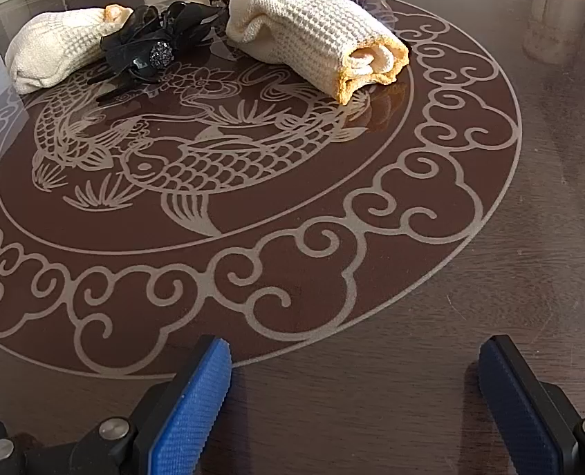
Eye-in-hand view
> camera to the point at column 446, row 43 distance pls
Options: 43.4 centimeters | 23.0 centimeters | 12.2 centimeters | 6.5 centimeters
23.0 centimeters
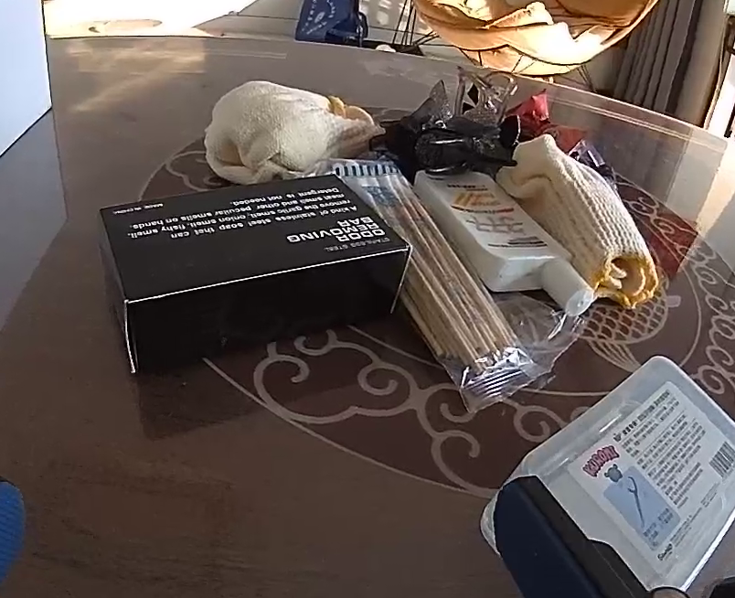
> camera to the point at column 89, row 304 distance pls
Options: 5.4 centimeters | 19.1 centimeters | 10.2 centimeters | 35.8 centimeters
19.1 centimeters
